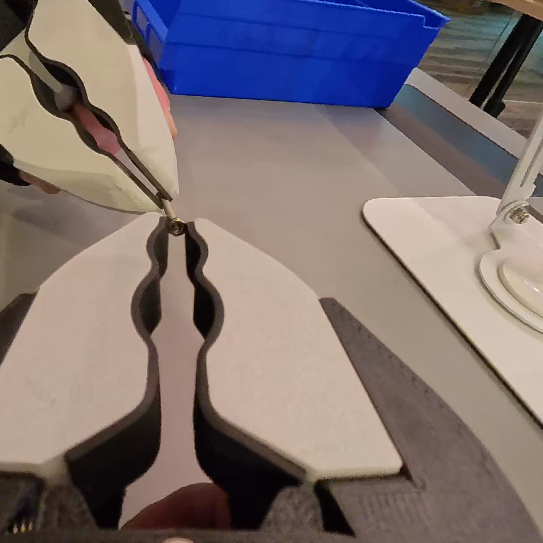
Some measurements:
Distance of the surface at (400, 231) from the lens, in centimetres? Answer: 36.4
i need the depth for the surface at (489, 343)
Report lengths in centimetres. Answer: 30.1
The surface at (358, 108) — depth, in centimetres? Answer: 54.2
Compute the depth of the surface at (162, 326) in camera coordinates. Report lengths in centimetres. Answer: 23.2
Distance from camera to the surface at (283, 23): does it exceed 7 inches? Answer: yep
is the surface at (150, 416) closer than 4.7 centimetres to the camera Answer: nope
